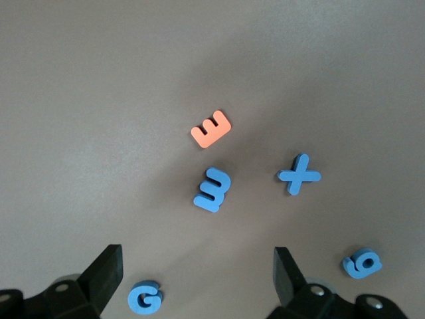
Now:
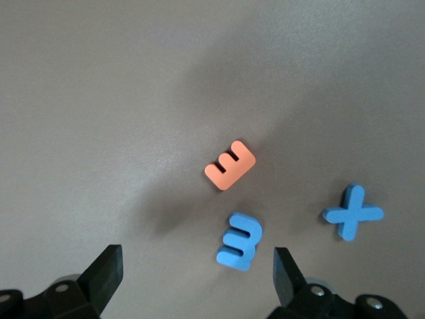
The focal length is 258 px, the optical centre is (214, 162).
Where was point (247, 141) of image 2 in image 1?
[226, 111]
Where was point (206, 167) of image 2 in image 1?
[192, 129]
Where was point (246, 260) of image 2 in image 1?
[216, 204]
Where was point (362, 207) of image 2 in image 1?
[306, 170]
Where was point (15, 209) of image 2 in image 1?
[29, 149]
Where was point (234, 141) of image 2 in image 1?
[216, 111]
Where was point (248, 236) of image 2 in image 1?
[219, 185]
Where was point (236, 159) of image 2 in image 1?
[216, 125]
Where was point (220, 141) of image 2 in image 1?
[205, 110]
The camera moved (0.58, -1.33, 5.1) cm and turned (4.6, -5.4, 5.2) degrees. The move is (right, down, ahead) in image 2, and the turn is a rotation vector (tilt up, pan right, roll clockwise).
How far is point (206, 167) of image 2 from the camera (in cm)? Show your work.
In image 1: (192, 129)
Lens distortion: small
Corrected for the turn = (192, 129) rotated by (-4.6, 5.4, -5.2) degrees = (214, 151)
Shift in y = 151 - 167 = -16 px
Pixels from centre = 151 - 162 = -11 px
Depth = (focal length * move down - pixels from centre * move ahead) / shift = (258 * (-1.33) - (-11) * 5.1) / (-16) = (-343.14 - (-56.1)) / (-16) = -287.04 / (-16) = 17.9 cm
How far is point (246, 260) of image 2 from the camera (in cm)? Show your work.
In image 1: (216, 204)
Lens distortion: small
Corrected for the turn = (216, 204) rotated by (-4.6, 5.4, -5.2) degrees = (245, 224)
Shift in y = 224 - 260 = -36 px
Pixels from centre = 224 - 162 = 62 px
Depth = (focal length * move down - pixels from centre * move ahead) / shift = (258 * (-1.33) - 62 * 5.1) / (-36) = (-343.14 - 316.2) / (-36) = -659.34 / (-36) = 18.3 cm
